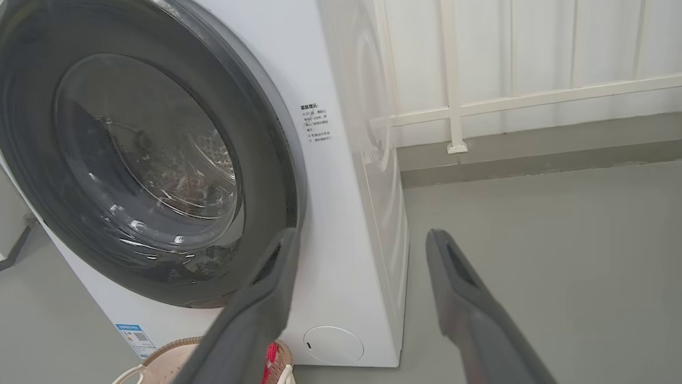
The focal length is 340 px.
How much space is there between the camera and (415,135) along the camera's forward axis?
1.082 m

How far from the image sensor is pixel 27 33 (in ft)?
1.230

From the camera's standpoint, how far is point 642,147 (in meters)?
0.874

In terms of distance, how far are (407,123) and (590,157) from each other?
1.711 ft

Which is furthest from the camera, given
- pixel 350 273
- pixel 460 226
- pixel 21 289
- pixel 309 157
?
pixel 21 289

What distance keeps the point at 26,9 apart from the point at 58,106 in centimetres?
13.7

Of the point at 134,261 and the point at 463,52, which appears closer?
the point at 134,261

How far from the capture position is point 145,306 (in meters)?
0.617

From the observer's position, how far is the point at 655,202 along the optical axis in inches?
30.05

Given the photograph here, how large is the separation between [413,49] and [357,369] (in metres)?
0.821

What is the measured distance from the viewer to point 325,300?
50.6cm

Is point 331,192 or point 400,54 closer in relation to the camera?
point 331,192

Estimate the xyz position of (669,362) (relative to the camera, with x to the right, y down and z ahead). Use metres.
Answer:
(0.474, 0.247, 0.459)

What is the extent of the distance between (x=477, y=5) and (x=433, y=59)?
7.04 inches

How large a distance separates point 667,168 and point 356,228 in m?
0.964

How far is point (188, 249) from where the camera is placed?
1.706 feet

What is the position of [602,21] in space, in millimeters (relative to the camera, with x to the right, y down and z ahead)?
(703, -459, 853)

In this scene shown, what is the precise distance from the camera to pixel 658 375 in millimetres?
449

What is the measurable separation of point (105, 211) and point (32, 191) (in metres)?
0.097

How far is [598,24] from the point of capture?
86.0 cm

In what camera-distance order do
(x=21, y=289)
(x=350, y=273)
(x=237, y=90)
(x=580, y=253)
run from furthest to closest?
(x=21, y=289), (x=580, y=253), (x=350, y=273), (x=237, y=90)

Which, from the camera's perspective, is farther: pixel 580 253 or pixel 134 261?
pixel 580 253

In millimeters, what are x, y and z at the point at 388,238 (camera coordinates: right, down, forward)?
(79, 75, 550)
